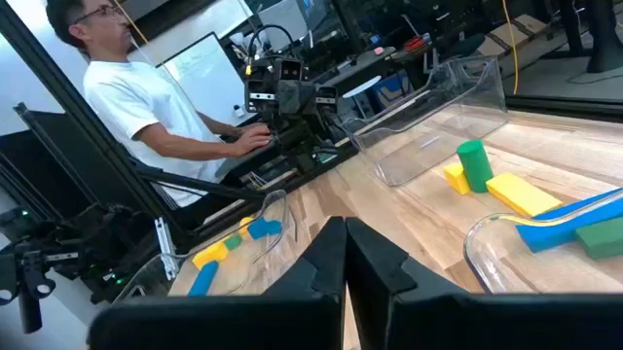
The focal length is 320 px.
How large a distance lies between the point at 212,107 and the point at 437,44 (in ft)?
8.059

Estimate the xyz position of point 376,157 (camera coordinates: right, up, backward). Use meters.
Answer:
(0.129, 0.039, -0.682)

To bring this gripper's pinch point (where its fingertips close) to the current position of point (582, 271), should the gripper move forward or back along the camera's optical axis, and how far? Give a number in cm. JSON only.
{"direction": "forward", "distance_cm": 14.0}

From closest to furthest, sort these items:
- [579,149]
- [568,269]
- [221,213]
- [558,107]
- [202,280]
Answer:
1. [568,269]
2. [579,149]
3. [558,107]
4. [202,280]
5. [221,213]

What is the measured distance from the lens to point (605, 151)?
347 millimetres

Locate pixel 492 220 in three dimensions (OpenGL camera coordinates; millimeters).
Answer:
(194, -50, -347)

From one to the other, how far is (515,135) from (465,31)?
8.320 feet

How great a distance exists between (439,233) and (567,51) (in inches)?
143.69

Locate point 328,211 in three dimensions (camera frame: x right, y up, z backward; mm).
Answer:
(22, -66, -577)

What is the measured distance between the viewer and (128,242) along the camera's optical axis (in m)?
0.846

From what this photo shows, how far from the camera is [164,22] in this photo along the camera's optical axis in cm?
334.8

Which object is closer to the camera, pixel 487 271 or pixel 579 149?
pixel 487 271

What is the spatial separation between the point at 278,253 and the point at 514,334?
520 millimetres

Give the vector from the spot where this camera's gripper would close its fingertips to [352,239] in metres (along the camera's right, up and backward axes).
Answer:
(-0.001, 0.001, 0.023)

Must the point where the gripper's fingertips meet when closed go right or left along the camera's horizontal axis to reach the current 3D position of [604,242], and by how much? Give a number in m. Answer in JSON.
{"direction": "right", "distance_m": 0.218}

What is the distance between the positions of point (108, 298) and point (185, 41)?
10.706ft

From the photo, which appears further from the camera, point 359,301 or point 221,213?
point 221,213

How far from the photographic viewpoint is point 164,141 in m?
0.864

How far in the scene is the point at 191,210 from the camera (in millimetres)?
866

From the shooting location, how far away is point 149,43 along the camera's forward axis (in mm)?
3413

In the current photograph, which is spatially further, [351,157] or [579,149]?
[351,157]

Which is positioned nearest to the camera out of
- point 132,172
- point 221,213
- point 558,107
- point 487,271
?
point 487,271

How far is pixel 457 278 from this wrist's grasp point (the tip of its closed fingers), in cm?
24.8

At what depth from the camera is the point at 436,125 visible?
664 mm

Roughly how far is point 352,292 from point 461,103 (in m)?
0.654

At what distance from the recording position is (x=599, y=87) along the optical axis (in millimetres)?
2194

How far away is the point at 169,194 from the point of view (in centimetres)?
80.8
